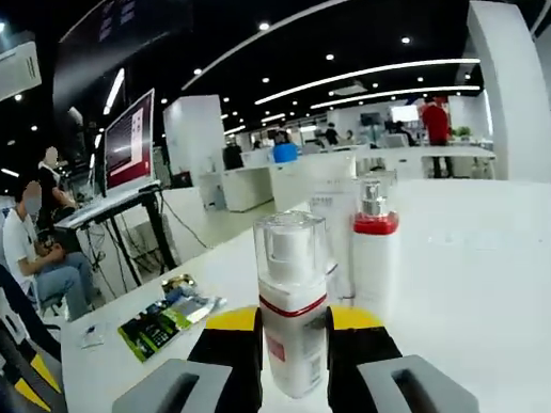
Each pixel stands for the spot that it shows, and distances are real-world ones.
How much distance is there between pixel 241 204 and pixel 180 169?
5.865ft

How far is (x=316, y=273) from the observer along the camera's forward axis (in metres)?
0.097

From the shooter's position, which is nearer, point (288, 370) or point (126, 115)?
point (288, 370)

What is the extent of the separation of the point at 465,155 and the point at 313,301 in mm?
2365

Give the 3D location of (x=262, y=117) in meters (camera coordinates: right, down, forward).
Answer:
(-0.368, -2.277, 5.508)

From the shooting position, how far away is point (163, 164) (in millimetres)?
4871

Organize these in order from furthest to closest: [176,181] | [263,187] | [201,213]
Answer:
[176,181]
[263,187]
[201,213]

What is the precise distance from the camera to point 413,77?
13.421 feet

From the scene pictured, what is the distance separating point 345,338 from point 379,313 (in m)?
0.146

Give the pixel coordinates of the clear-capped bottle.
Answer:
(292, 304)

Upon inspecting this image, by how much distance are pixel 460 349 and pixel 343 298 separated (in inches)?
5.64

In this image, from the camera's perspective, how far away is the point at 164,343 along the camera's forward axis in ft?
0.723

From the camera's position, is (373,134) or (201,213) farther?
(373,134)

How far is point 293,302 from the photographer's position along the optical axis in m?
0.094

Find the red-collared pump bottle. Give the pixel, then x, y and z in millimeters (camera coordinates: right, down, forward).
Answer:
(374, 251), at (81, 37, 172)

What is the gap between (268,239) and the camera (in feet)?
0.318

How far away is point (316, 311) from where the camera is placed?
3.86 inches

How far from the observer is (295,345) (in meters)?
0.098

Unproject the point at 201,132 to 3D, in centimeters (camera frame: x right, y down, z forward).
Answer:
(-153.1, -149.8, 428.3)
